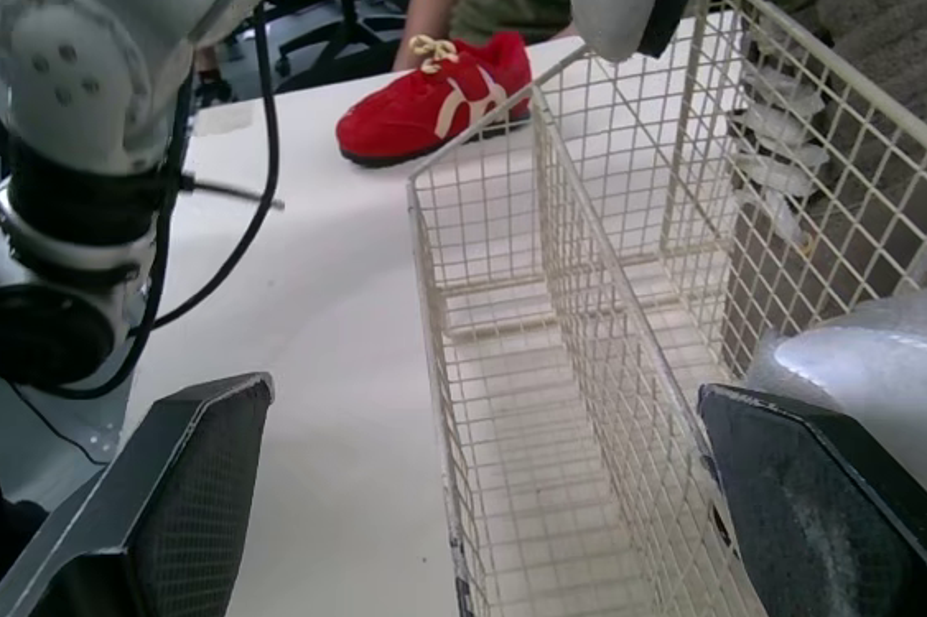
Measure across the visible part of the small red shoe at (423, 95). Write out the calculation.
Physical size ≈ 17.8 cm
Endpoints: (343, 152), (511, 33)
Size in the image = √((511 − 343)² + (152 − 33)²) = 206 px
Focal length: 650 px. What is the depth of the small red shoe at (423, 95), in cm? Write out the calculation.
Depth = focal length × physical size / size in the image = 650 × 17.8 / 206 = 56.2 cm
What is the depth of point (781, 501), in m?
0.079
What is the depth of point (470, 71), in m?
0.526
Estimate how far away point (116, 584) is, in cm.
5.9
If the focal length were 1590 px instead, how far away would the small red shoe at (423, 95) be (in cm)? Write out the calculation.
Depth = focal length × physical size / size in the image = 1590 × 17.8 / 206 = 137.4 cm
